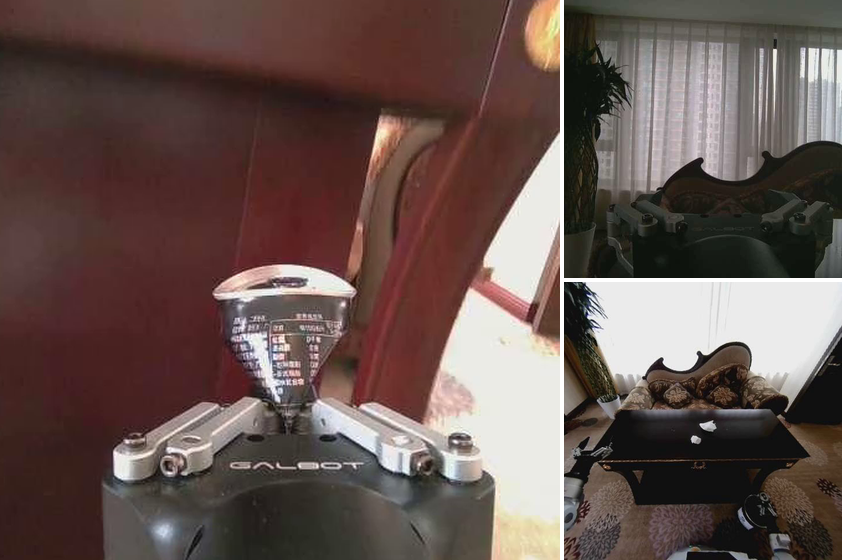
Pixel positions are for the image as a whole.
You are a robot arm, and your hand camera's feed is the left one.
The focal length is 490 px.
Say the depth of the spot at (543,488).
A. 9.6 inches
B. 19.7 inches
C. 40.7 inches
C
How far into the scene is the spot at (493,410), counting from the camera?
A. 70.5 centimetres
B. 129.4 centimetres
B
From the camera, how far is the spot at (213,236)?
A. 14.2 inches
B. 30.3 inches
B
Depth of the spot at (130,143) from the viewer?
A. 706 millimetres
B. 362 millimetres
A
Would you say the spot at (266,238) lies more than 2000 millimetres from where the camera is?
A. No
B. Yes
A
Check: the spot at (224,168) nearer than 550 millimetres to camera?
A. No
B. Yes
A
